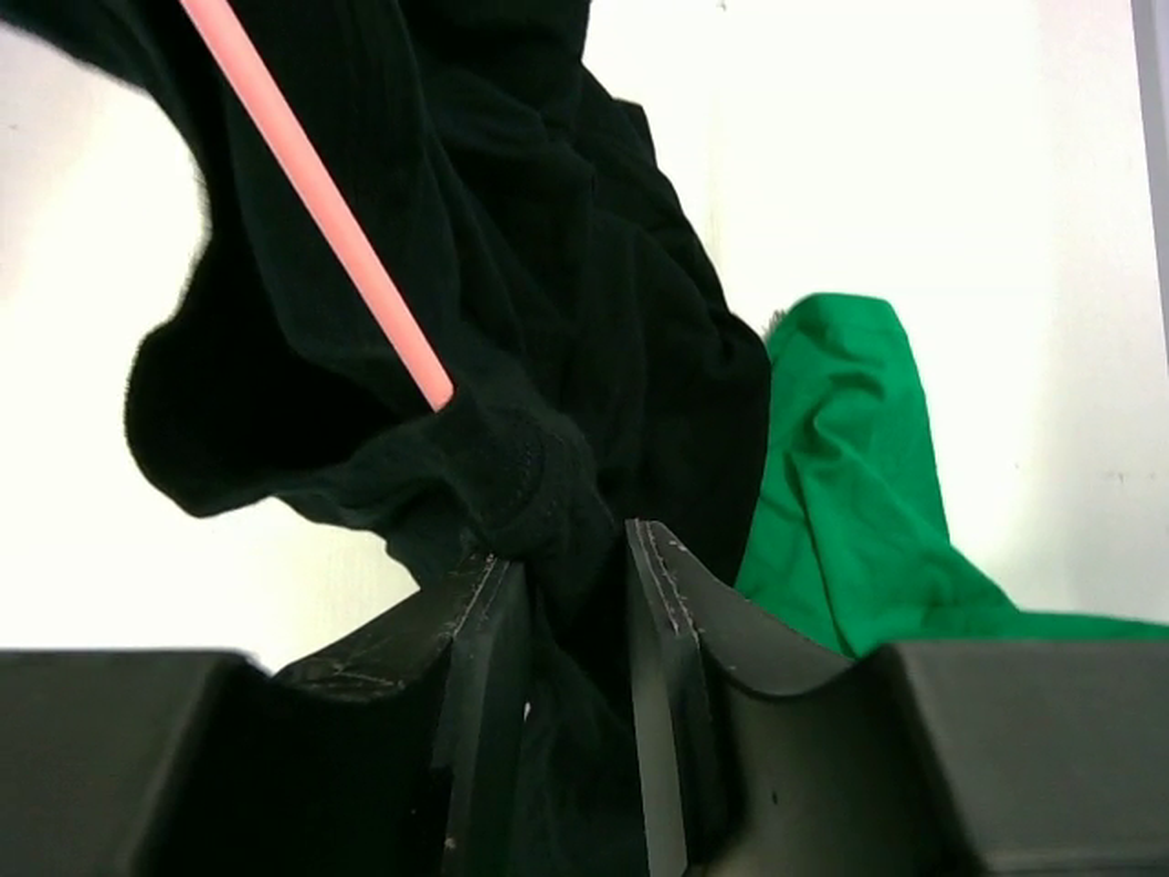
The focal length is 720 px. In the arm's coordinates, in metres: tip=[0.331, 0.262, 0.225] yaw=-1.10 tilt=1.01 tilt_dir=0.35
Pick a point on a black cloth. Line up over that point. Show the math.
Black cloth: at (505, 187)
Where the gripper would land: (578, 536)
Offset right in the picture ≈ -0.006 m
Offset up in the picture ≈ 0.149 m
Picture right, in the arm's axes = (cos(yaw), sin(yaw)) = (cos(-1.10), sin(-1.10)) = (0.454, -0.891)
Picture up, in the arm's axes = (-sin(yaw), cos(yaw)) = (0.891, 0.454)
Move = offset right × picture right + offset up × picture up = -0.006 × (0.454, -0.891) + 0.149 × (0.891, 0.454) = (0.130, 0.073) m
Goal = tip + move = (0.331, 0.262) + (0.130, 0.073) = (0.461, 0.335) m
Length of the move = √(0.130² + 0.073²) = 0.149 m
Lined up before moving (within 0.02 m)? 0.149 ≥ 0.02, so no
